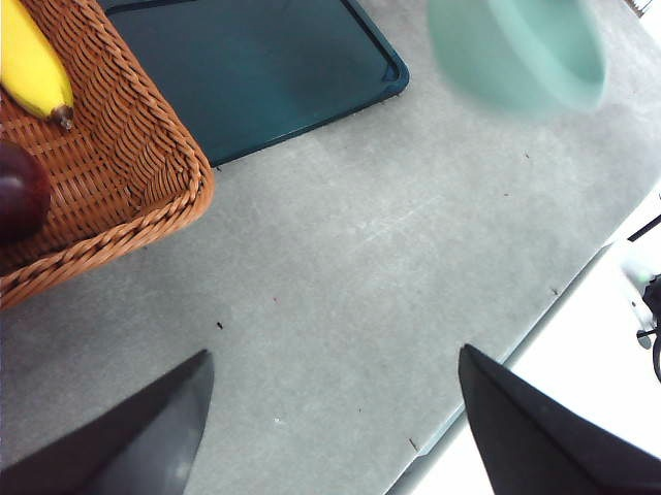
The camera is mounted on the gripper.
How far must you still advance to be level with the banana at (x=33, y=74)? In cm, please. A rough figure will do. 19 centimeters.
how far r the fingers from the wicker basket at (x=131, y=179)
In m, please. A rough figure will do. About 0.24 meters straight-line.
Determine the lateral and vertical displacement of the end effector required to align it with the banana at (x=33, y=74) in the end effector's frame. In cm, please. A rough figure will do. The gripper should go 18 centimeters left and 7 centimeters up.
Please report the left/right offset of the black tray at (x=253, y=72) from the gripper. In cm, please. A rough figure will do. 7 centimeters left, approximately.
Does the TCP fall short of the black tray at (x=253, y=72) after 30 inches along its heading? No
